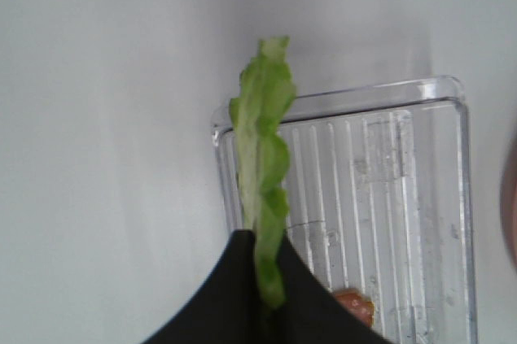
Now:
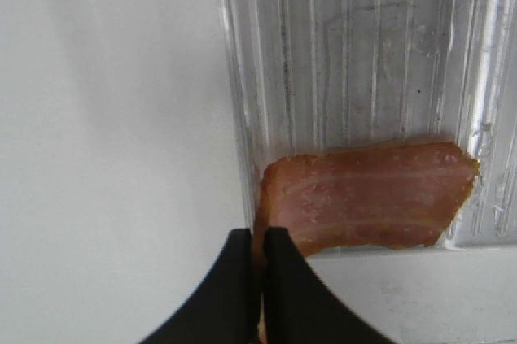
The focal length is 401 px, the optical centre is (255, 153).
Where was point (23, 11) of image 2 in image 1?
[115, 236]
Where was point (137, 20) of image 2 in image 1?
[178, 237]
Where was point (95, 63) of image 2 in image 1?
[152, 261]
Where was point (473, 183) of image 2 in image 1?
[372, 316]
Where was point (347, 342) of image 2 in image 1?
on the gripper
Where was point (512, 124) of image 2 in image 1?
[387, 280]
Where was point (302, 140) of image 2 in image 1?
hidden
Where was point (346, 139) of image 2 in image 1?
hidden
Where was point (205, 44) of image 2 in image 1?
[215, 247]
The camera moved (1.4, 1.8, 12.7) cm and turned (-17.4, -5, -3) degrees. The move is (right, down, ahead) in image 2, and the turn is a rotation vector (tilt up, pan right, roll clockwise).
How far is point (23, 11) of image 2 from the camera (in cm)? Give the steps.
In image 1: (115, 236)
Lens distortion: small
Corrected for the turn = (115, 236) rotated by (17.4, 5, 3) degrees = (154, 106)
Shift in x = 154 - 23 = 131 px
Pixels from centre = 154 - 255 = -101 px
Depth = (focal length · move right - pixels from centre · move ahead) / shift = (401 · 1.4 - (-101) · 12.7) / 131 = (561.4 - (-1282.7)) / 131 = 1844.1 / 131 = 14.1 cm
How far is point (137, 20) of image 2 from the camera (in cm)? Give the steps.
In image 1: (178, 237)
Lens distortion: small
Corrected for the turn = (178, 237) rotated by (17.4, 5, 3) degrees = (214, 110)
Shift in y = 110 - 20 = 90 px
Pixels from centre = 110 - 153 = -43 px
Depth = (focal length · move down - pixels from centre · move ahead) / shift = (401 · 1.8 - (-43) · 12.7) / 90 = (721.8 - (-546.1)) / 90 = 1267.9 / 90 = 14.1 cm
